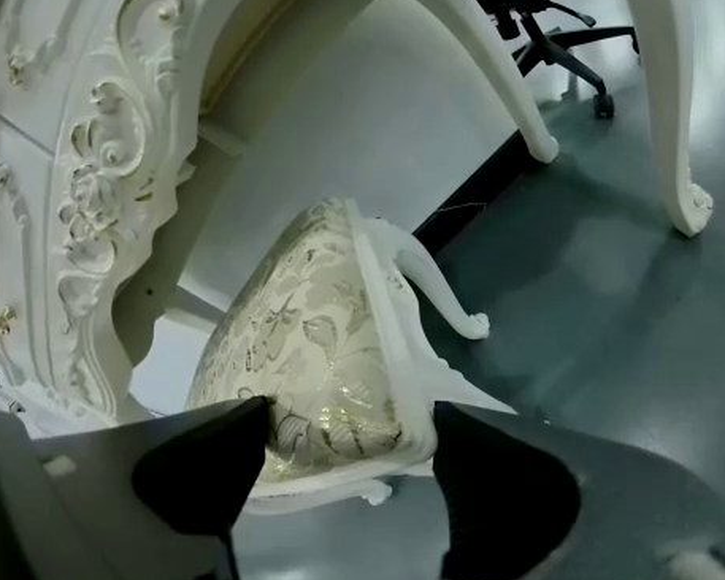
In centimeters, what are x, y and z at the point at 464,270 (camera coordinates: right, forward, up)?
(26.9, 60.6, 5.3)

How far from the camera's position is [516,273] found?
0.490 meters

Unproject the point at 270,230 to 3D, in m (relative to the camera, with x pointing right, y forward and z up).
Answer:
(-0.229, 0.561, 0.151)

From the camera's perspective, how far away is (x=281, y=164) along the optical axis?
474mm

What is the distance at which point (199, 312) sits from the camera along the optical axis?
55.4cm

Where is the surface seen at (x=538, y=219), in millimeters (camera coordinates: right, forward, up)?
(423, 493, 169)

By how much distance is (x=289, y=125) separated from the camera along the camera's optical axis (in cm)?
42.8

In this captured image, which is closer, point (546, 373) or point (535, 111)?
point (546, 373)

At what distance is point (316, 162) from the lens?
0.490 m

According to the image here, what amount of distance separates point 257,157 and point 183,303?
409 mm

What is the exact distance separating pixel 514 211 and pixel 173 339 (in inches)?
44.30

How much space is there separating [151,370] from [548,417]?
4.208 feet

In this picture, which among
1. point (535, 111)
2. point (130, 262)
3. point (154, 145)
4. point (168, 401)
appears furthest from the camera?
point (168, 401)

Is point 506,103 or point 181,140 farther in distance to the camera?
point 506,103

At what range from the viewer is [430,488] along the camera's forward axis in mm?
385

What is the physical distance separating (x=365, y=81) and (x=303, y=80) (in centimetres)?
12.7

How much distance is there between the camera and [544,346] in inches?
14.95

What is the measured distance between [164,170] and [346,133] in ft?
1.524

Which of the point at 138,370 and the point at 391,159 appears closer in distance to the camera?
the point at 391,159

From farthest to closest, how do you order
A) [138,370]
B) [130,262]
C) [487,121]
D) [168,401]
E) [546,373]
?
[168,401] > [138,370] > [487,121] > [546,373] > [130,262]

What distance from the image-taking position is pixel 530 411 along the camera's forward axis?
34.6cm

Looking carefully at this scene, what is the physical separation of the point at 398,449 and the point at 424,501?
19.76 inches

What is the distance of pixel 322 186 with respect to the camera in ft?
1.725
